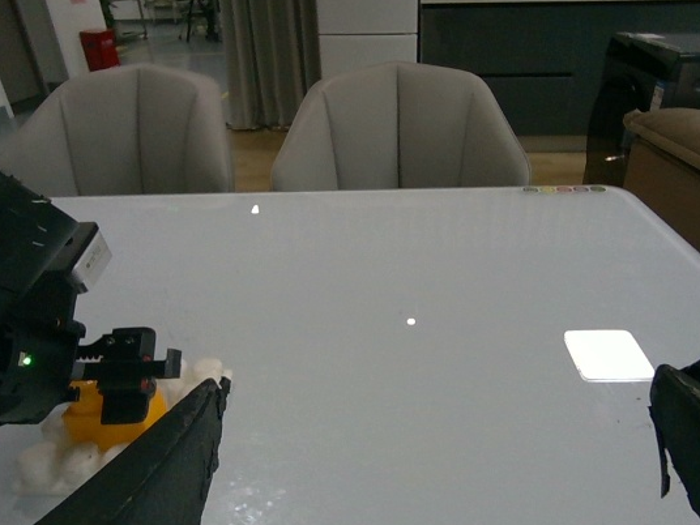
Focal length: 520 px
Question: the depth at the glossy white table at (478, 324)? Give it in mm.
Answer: 543

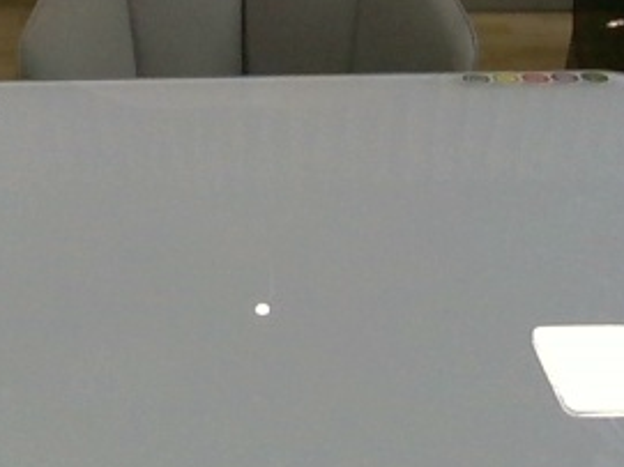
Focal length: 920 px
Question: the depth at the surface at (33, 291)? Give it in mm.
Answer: 559

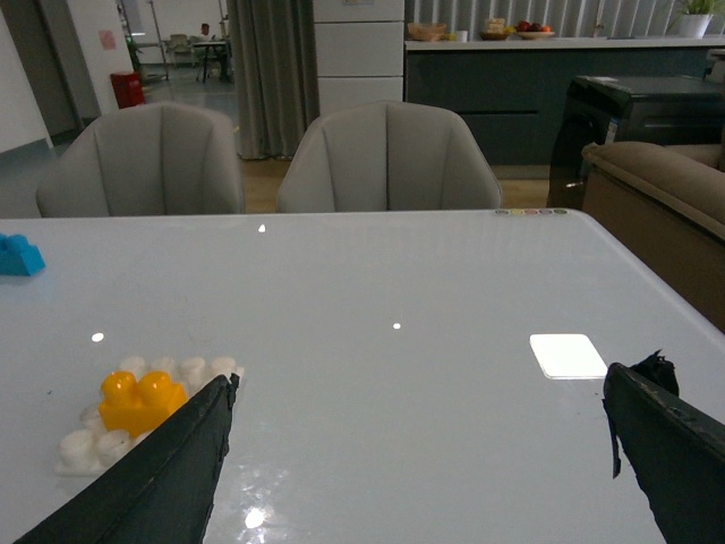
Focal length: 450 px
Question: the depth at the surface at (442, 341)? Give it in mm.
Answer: 528

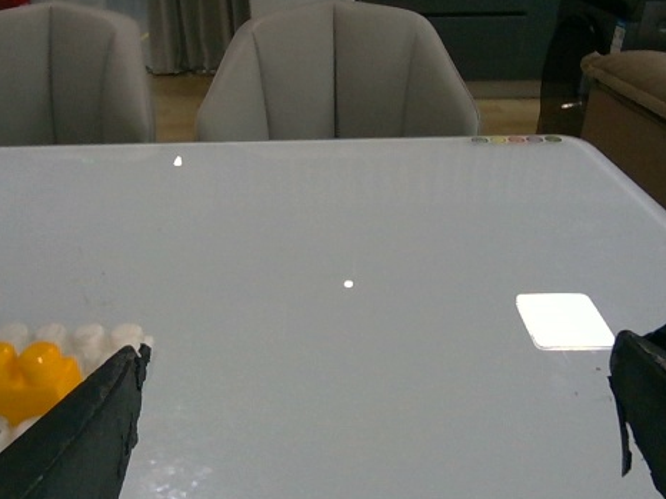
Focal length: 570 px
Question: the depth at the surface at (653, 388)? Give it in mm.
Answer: 91

